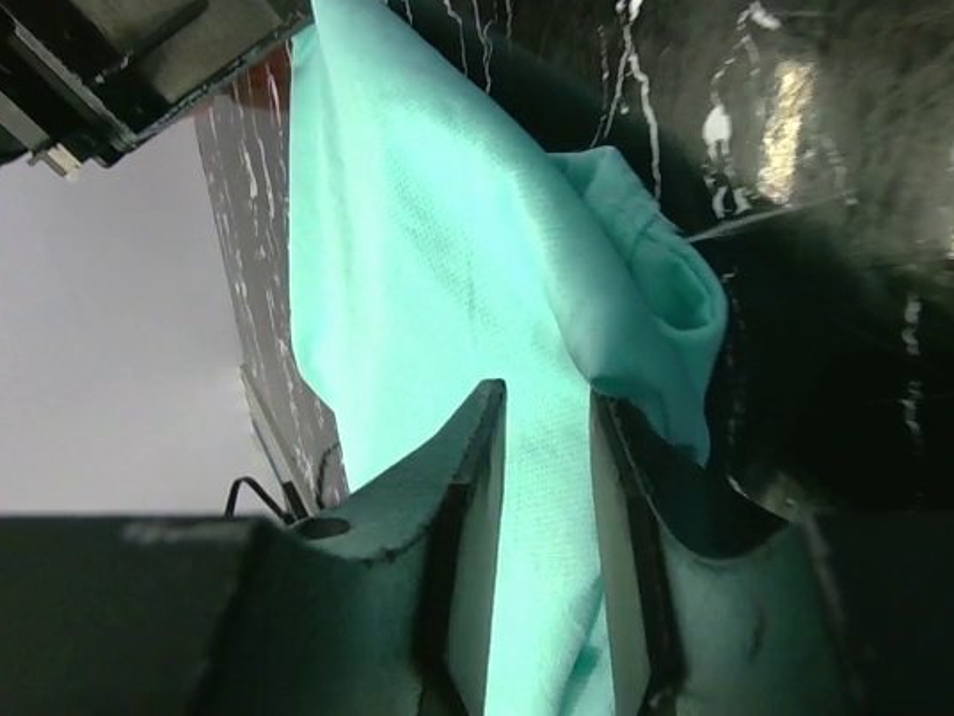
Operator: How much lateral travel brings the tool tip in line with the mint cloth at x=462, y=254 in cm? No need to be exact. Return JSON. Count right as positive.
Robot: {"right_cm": -2}
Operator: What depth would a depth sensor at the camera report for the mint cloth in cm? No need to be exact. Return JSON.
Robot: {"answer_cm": 17}
